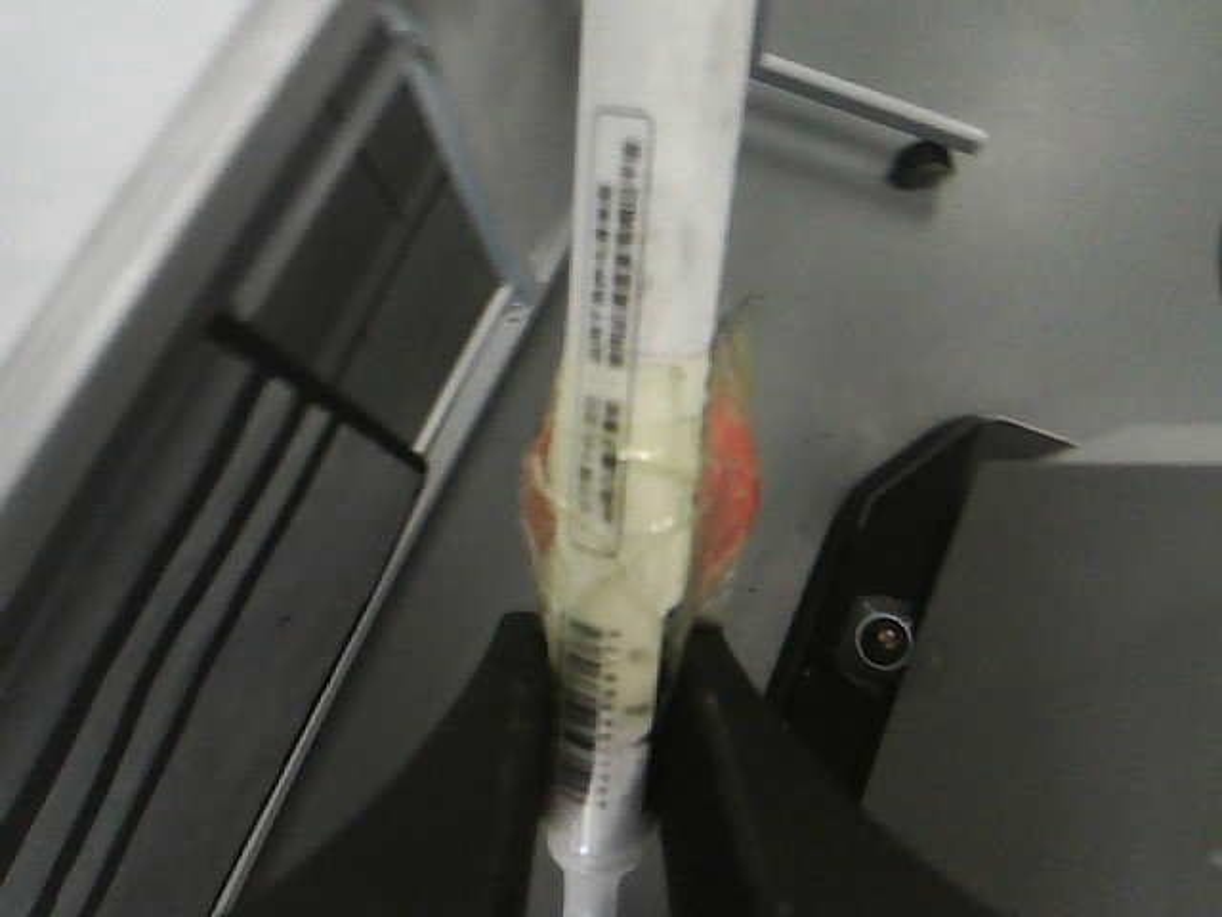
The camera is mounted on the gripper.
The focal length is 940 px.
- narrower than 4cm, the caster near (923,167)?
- no
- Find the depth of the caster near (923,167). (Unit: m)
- 1.08m
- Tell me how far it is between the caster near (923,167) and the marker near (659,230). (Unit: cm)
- 109cm
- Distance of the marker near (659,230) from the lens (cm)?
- 8cm
